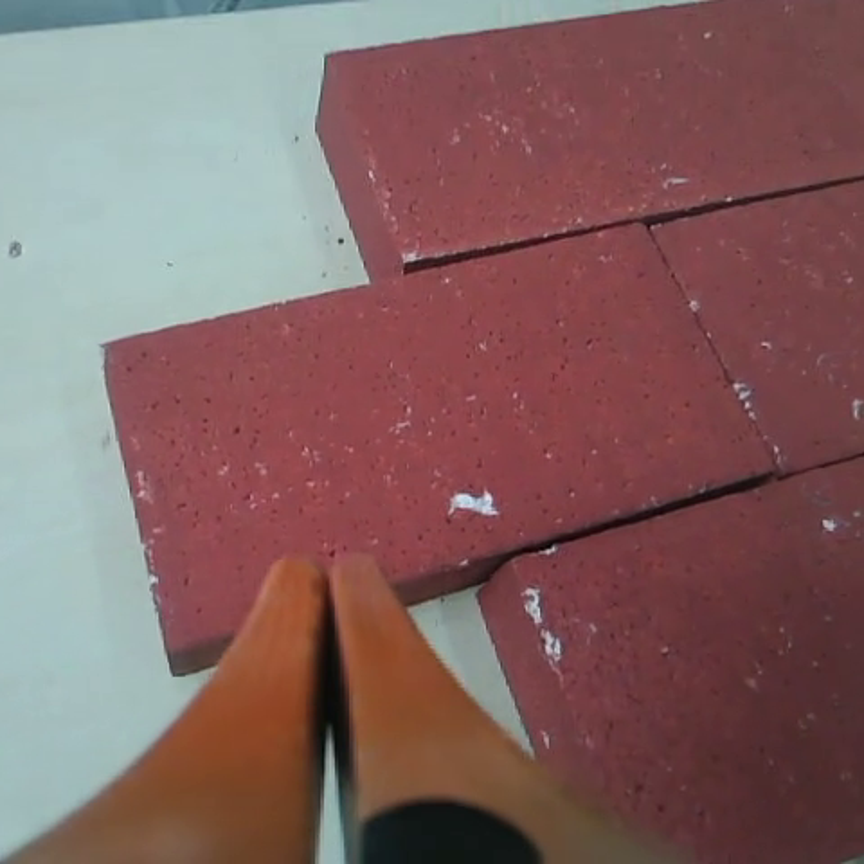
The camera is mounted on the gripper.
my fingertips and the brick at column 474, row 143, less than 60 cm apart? yes
